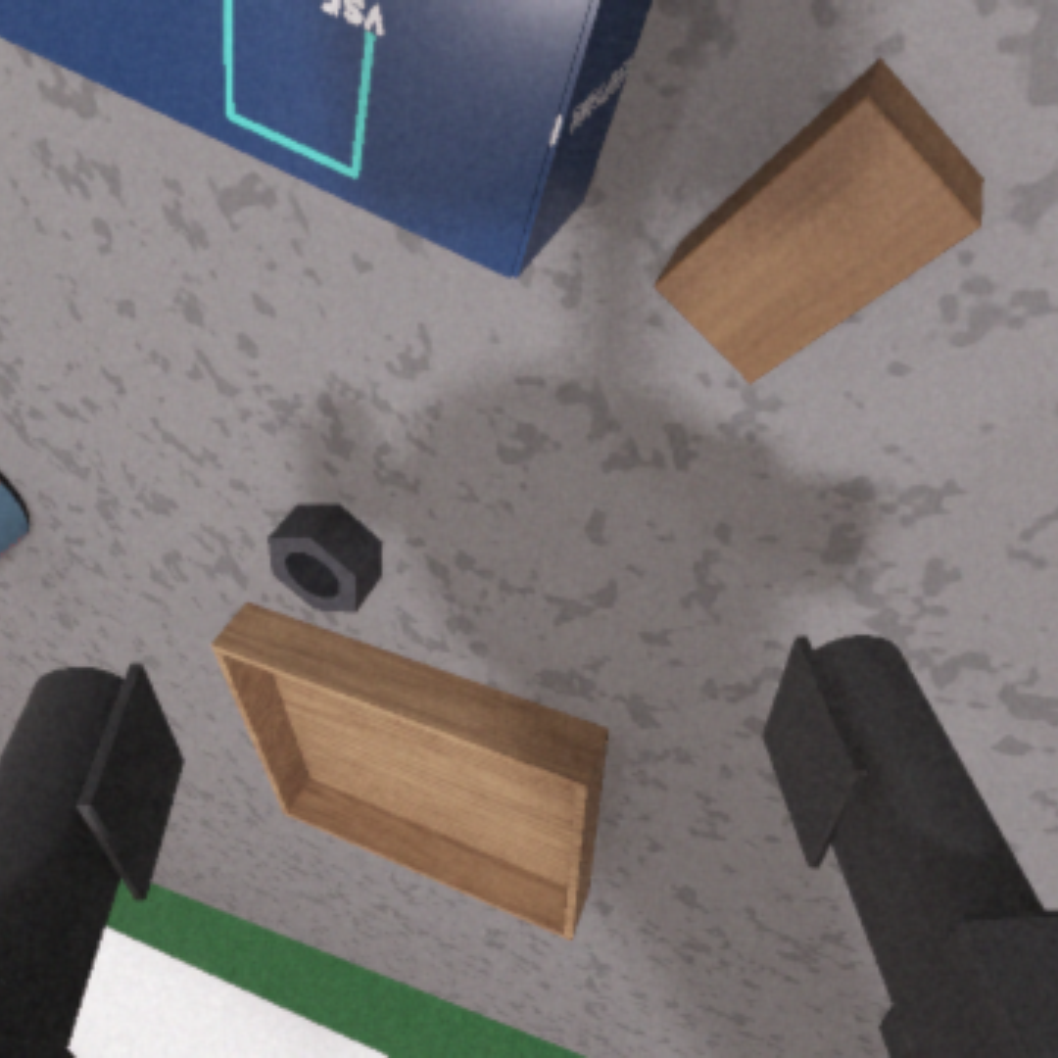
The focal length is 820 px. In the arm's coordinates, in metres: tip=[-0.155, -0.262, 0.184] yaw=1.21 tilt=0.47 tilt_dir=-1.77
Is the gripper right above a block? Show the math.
Block: at (824, 227)
Where the gripper would land: (677, 322)
Offset right in the image ≈ 0.023 m
Offset up in the image ≈ 0.033 m
Image right, in the arm's axes = (cos(yaw), sin(yaw)) = (cos(1.21), sin(1.21)) = (0.353, 0.936)
Image up, in the arm's axes = (-sin(yaw), cos(yaw)) = (-0.936, 0.353)
Move = offset right × image right + offset up × image up = 0.023 × (0.353, 0.936) + 0.033 × (-0.936, 0.353) = (-0.023, 0.033) m
Target = tip + move = (-0.155, -0.262) + (-0.023, 0.033) = (-0.178, -0.229) m
Distance to move = √((-0.023)² + 0.033²) = 0.040 m
Lined up (within 0.02 m)? 0.040 ≥ 0.02, so no
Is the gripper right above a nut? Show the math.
Nut: at (330, 542)
Where the gripper would land: (677, 322)
Offset right in the image ≈ -0.092 m
Offset up in the image ≈ -0.090 m
Image right, in the arm's axes = (cos(yaw), sin(yaw)) = (cos(1.21), sin(1.21)) = (0.353, 0.936)
Image up, in the arm's axes = (-sin(yaw), cos(yaw)) = (-0.936, 0.353)
Move = offset right × image right + offset up × image up = -0.092 × (0.353, 0.936) + (-0.090) × (-0.936, 0.353) = (0.052, -0.118) m
Target = tip + move = (-0.155, -0.262) + (0.052, -0.118) = (-0.103, -0.380) m
Distance to move = √(0.052² + (-0.118)²) = 0.129 m
Lined up (within 0.02 m)? 0.129 ≥ 0.02, so no
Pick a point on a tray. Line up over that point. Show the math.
Tray: at (415, 774)
Where the gripper would land: (677, 322)
Offset right in the image ≈ -0.080 m
Offset up in the image ≈ -0.240 m
Image right, in the arm's axes = (cos(yaw), sin(yaw)) = (cos(1.21), sin(1.21)) = (0.353, 0.936)
Image up, in the arm's axes = (-sin(yaw), cos(yaw)) = (-0.936, 0.353)
Move = offset right × image right + offset up × image up = -0.080 × (0.353, 0.936) + (-0.240) × (-0.936, 0.353) = (0.196, -0.160) m
Target = tip + move = (-0.155, -0.262) + (0.196, -0.160) = (0.041, -0.422) m
Distance to move = √(0.196² + (-0.160)²) = 0.253 m
Lined up already (within 0.02 m)? 0.253 ≥ 0.02, so no
